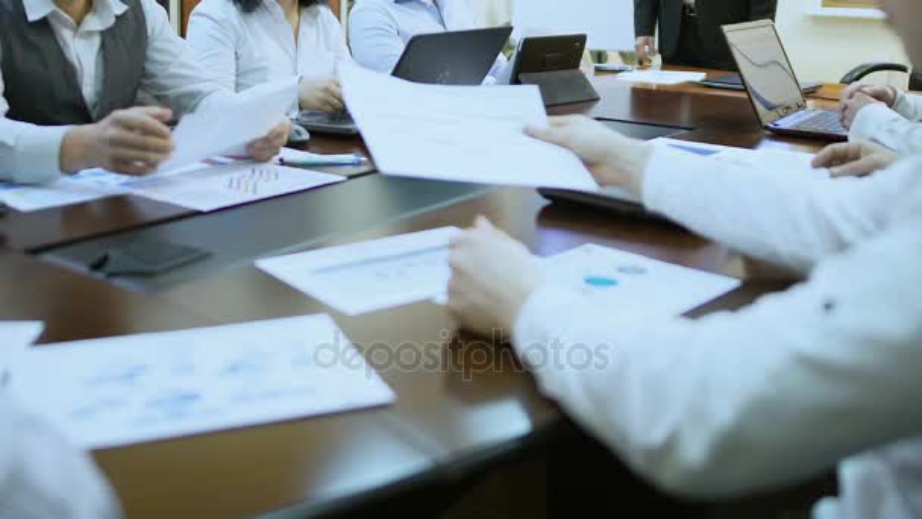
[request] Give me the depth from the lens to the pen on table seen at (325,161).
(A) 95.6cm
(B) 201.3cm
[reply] B
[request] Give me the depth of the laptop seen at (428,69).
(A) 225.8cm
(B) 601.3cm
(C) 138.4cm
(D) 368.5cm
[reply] A
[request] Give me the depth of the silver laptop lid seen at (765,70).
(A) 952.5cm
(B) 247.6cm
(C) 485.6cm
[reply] B
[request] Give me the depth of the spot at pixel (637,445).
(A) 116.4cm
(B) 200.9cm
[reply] A
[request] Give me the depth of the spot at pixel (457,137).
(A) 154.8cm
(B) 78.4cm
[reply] A
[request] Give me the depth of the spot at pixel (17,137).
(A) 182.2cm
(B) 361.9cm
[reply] A
